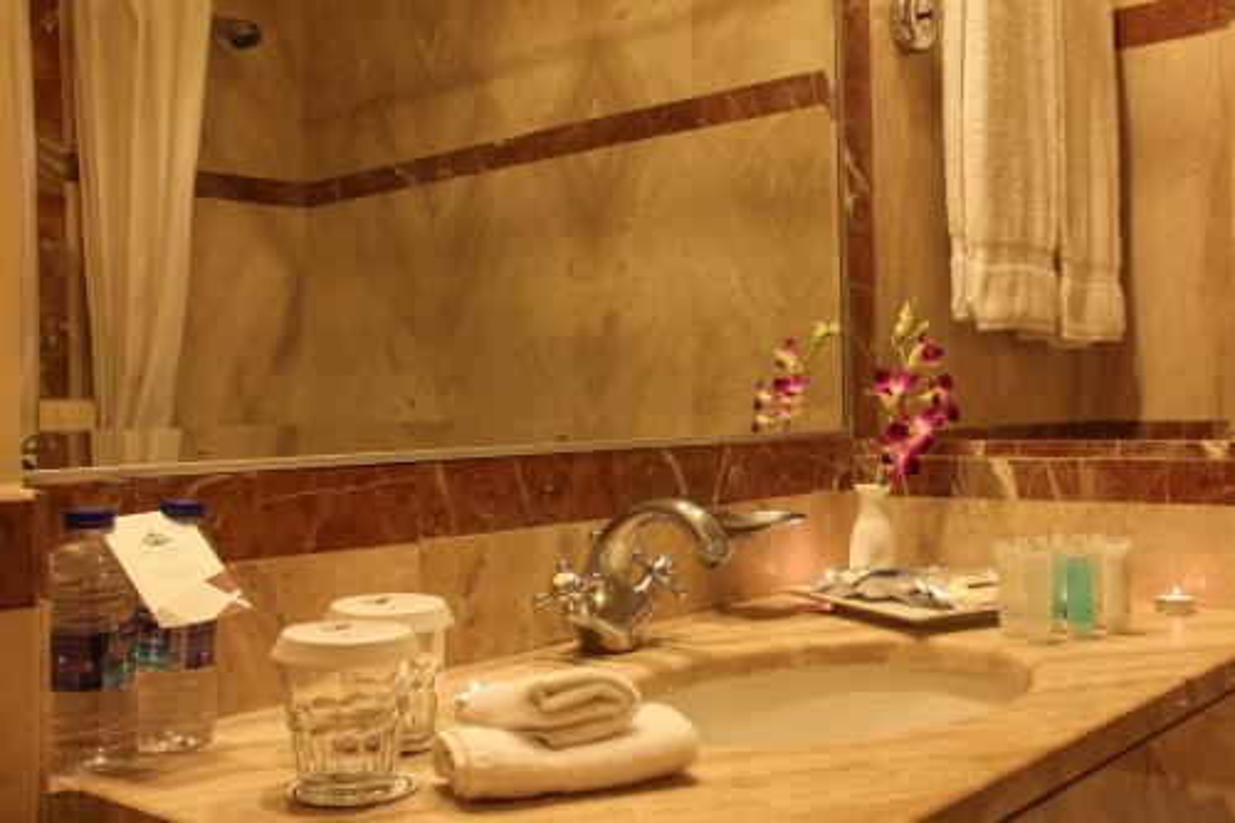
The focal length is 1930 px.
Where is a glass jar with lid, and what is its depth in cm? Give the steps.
Pixel: (347, 708)
Edge pixels: (344, 624), (349, 804)
Span in the image = √((349 - 344)² + (804 - 624)²) = 180 px
Real span ≈ 11.8 cm
Distance = focal length · real span / span in the image = 1930 · 11.8 / 180 = 126.5 cm
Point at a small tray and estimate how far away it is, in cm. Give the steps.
Pixel: (902, 611)
Edge pixels: (791, 591), (994, 621)
Span in the image = √((994 - 791)² + (621 - 591)²) = 205 px
Real span ≈ 18.8 cm
Distance = focal length · real span / span in the image = 1930 · 18.8 / 205 = 177.0 cm
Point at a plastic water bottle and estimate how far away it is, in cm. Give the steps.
Pixel: (90, 648)
Edge pixels: (87, 510), (95, 769)
Span in the image = √((95 - 87)² + (769 - 510)²) = 259 px
Real span ≈ 17.7 cm
Distance = focal length · real span / span in the image = 1930 · 17.7 / 259 = 131.9 cm
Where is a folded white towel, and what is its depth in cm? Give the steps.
Pixel: (569, 767)
Edge pixels: (435, 769), (697, 745)
Span in the image = √((697 - 435)² + (769 - 745)²) = 263 px
Real span ≈ 17.1 cm
Distance = focal length · real span / span in the image = 1930 · 17.1 / 263 = 125.5 cm
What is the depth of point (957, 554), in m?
2.030
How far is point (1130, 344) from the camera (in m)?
2.295
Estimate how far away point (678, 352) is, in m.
1.971
